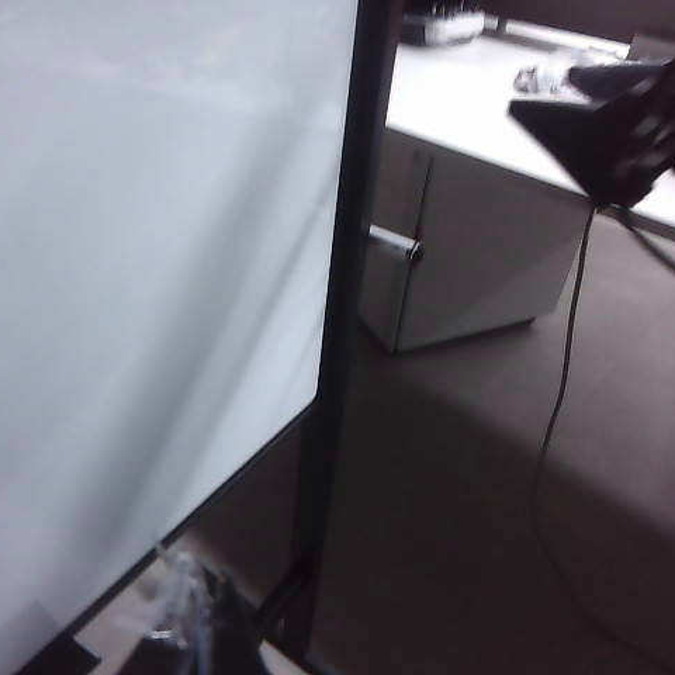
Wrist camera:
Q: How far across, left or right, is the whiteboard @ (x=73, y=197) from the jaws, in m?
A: left by 0.087 meters
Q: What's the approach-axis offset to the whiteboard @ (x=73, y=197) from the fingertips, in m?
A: roughly 0.237 meters
